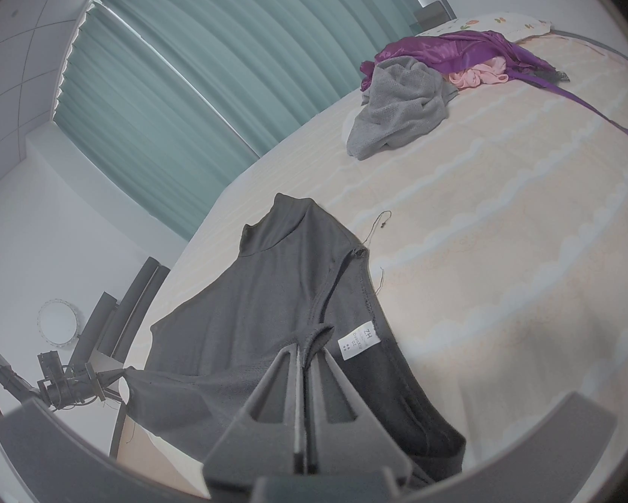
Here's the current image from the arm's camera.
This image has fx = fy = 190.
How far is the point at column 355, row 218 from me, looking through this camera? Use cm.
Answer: About 23.5 cm
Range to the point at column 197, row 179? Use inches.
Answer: About 66.6 in
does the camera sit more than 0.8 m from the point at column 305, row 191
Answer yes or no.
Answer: No
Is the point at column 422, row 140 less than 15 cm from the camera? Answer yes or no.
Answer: No
